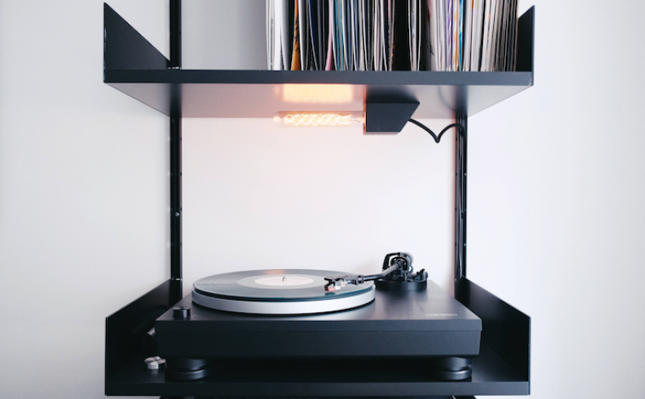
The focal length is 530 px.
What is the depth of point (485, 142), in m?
1.151
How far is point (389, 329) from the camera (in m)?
0.746
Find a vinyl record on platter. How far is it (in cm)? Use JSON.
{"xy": [277, 293], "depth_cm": 78.3}
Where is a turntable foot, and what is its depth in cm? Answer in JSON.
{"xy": [187, 368], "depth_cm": 76.1}
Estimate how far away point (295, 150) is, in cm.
114.6
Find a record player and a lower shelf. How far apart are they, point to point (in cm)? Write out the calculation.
Record player: pixel (318, 322), depth: about 74.4 cm
Lower shelf: pixel (321, 379), depth: about 76.9 cm
Difference in the image plane: about 8.9 cm
Depth difference = 76.9 - 74.4 = 2.5 cm
Total distance = sqrt(difference in the image plane^2 + depth difference^2) = sqrt(8.9^2 + 2.5^2) = 9.2 cm
